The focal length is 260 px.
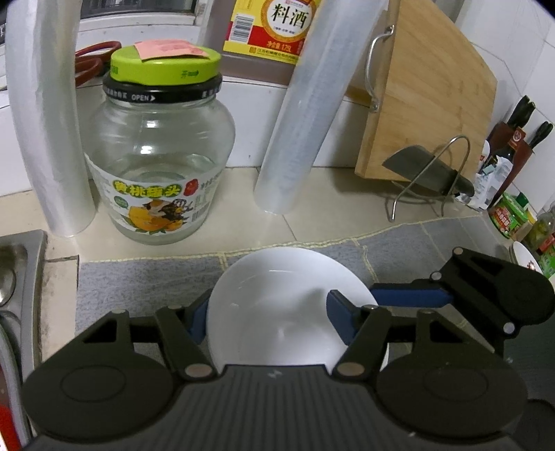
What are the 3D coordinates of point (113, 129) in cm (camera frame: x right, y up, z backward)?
(-9.4, 6.0, -12.1)

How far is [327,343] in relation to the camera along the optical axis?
173mm

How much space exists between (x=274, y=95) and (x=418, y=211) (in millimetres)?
281

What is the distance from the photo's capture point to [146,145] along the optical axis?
0.130 meters

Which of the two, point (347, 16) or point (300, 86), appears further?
point (300, 86)

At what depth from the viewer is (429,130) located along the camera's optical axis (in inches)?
10.59

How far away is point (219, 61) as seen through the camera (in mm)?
130

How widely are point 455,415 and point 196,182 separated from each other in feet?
0.554

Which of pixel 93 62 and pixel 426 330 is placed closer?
pixel 426 330

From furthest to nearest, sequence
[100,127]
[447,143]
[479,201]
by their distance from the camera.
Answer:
1. [479,201]
2. [447,143]
3. [100,127]

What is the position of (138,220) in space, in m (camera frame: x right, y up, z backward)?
(-0.096, 0.009, -0.165)

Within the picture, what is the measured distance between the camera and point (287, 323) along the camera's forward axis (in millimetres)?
174

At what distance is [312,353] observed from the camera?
17.0cm

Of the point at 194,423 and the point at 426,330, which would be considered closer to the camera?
the point at 194,423

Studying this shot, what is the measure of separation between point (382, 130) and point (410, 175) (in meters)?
0.088

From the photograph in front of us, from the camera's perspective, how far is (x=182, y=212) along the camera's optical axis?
17.7 centimetres

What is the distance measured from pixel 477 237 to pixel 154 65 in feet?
1.813

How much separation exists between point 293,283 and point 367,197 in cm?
22.8

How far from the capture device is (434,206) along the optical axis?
40.0cm

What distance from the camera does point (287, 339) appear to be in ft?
0.557

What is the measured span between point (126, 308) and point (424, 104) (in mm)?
363

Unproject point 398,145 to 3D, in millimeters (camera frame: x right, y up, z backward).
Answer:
(140, 99, -257)

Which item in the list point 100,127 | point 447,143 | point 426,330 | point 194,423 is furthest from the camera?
point 447,143
